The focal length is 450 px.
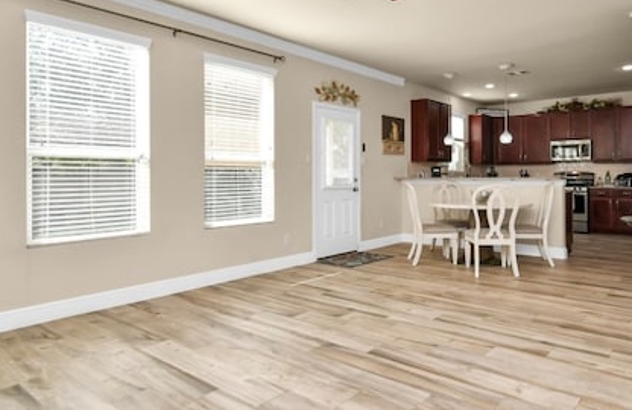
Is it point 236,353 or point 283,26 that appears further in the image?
point 283,26

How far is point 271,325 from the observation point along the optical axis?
3444 millimetres

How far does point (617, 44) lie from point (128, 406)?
19.2ft

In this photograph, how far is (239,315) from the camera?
374 cm

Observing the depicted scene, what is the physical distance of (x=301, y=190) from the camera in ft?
18.5

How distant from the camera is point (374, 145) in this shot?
6663 millimetres

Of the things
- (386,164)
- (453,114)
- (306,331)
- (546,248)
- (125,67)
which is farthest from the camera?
(453,114)

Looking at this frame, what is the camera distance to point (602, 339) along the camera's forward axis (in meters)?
2.78

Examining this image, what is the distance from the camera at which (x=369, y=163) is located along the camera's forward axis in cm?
662

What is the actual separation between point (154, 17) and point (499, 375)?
4.05m

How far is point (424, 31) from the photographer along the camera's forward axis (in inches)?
183

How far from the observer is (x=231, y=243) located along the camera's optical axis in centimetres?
496

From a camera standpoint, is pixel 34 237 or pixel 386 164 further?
pixel 386 164

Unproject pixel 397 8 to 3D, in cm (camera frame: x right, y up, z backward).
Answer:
(77, 186, -402)

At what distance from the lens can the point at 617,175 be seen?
7615 millimetres

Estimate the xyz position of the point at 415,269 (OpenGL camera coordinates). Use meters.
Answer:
(1.17, -0.74, -5.17)

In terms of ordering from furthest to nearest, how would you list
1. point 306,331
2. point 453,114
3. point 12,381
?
point 453,114
point 306,331
point 12,381

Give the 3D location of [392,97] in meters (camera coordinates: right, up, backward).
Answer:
(1.25, 1.72, -6.97)

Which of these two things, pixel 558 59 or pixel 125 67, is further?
pixel 558 59

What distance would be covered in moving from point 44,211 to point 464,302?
339 cm

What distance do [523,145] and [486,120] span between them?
2.92 ft

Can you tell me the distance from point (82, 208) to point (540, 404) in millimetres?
3573

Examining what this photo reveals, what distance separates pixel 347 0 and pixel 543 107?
6493 millimetres
